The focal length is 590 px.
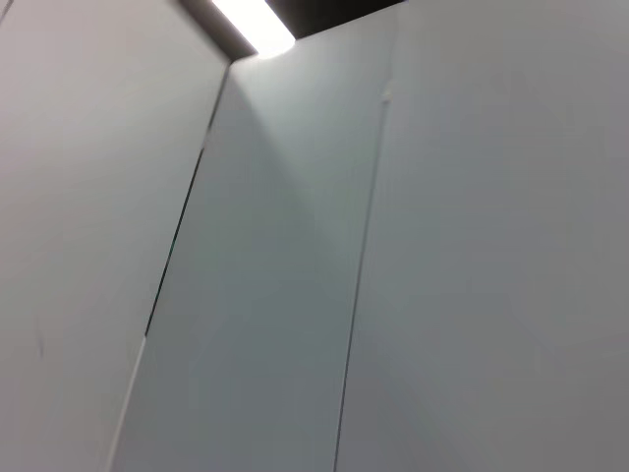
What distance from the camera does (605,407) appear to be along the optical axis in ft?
1.867

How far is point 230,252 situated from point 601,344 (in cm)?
58.4

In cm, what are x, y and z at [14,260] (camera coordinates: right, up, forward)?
(-43.5, -3.2, 85.2)

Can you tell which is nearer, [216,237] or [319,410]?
[319,410]

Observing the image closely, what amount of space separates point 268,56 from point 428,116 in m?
0.437

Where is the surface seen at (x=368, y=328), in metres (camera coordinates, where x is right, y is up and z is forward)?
(0.060, -0.118, 0.767)

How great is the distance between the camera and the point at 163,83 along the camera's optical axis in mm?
1107

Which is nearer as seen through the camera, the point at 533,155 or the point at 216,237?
the point at 533,155

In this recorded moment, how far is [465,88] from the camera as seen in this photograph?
831mm

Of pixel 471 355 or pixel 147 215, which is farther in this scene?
pixel 147 215

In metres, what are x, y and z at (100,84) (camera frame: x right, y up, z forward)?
(-0.368, 0.256, 1.001)

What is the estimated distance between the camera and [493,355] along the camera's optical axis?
2.145ft

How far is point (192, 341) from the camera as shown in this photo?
94.1cm

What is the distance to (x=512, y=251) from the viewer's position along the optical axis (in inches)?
27.25

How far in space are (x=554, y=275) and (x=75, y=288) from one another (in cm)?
68.7

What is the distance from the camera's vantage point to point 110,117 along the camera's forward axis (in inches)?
39.70

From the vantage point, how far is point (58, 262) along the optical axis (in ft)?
2.970

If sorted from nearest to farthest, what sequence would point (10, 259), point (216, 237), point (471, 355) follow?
point (471, 355), point (10, 259), point (216, 237)

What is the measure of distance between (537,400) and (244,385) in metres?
0.403

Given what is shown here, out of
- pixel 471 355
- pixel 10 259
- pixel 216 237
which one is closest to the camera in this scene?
pixel 471 355

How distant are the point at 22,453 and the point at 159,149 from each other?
53.8 centimetres

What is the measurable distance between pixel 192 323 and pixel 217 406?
0.534 feet

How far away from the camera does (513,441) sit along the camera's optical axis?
0.605 metres
